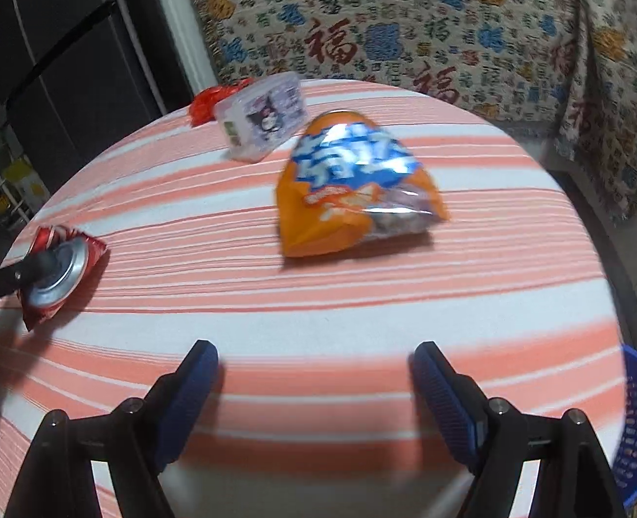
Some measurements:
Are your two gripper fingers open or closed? They are open, with a wide gap between them.
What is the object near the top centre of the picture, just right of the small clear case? An orange and blue snack bag
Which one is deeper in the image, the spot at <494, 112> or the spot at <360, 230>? the spot at <494, 112>
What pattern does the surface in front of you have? It has stripes in white and shades of coral or salmon pink.
